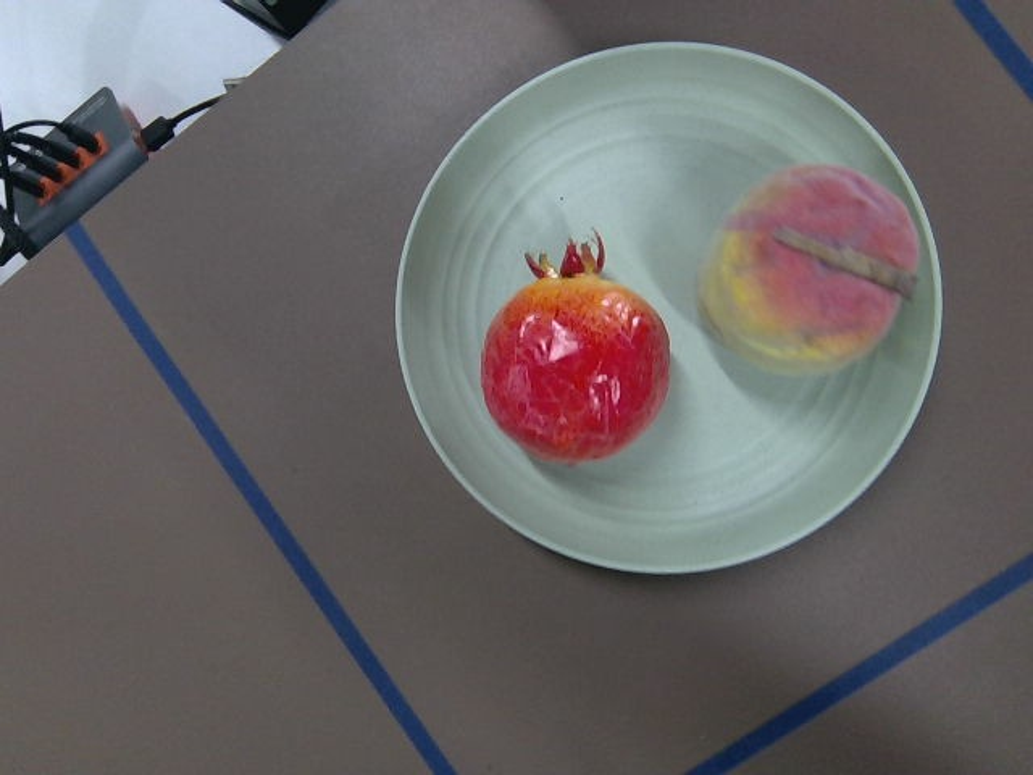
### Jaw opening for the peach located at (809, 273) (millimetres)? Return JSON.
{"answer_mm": 72}

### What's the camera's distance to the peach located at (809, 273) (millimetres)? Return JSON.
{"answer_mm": 267}

